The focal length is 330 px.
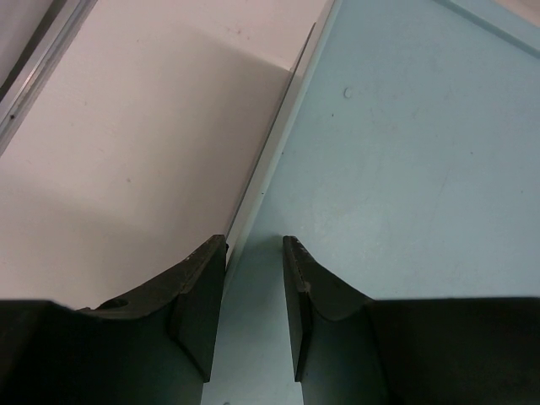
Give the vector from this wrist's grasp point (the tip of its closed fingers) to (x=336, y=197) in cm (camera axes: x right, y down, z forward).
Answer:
(3.7, -2.1, 1.1)

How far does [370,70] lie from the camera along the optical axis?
164mm

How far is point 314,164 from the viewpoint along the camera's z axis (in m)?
0.16

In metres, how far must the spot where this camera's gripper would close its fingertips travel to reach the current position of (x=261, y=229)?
0.007

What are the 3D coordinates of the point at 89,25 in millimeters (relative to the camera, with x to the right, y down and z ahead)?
(-171, -169, 304)

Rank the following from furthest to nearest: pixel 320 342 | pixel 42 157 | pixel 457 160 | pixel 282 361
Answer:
pixel 42 157
pixel 457 160
pixel 282 361
pixel 320 342

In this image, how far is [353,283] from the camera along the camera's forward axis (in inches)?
6.31

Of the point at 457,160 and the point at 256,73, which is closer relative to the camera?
the point at 457,160

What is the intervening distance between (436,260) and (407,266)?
0.02 meters

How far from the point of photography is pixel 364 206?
0.534 ft

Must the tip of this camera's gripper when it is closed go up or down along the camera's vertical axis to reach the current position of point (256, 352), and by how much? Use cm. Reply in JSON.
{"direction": "down", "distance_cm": 5.0}

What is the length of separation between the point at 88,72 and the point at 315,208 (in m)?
0.27

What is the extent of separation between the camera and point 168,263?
0.30 m

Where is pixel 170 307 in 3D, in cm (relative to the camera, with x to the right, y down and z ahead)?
(-2.2, 2.2, 7.2)

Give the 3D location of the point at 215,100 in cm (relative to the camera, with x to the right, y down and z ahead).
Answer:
(-5.5, -10.3, 31.9)

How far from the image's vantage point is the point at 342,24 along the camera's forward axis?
161mm

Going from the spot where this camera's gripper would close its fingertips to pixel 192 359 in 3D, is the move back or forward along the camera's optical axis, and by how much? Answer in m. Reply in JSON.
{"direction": "back", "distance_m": 0.064}

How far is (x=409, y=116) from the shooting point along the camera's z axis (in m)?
0.17

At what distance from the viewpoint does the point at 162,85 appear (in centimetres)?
31.1

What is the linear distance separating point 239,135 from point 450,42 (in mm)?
196

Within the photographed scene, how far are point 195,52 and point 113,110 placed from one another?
0.312 ft

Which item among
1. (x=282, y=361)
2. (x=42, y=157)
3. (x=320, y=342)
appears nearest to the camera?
(x=320, y=342)

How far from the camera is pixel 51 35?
30.9 cm

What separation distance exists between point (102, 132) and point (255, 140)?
0.462 ft

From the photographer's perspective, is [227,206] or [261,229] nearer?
[261,229]

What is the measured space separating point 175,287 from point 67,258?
258 millimetres

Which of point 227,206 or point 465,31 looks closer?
point 465,31
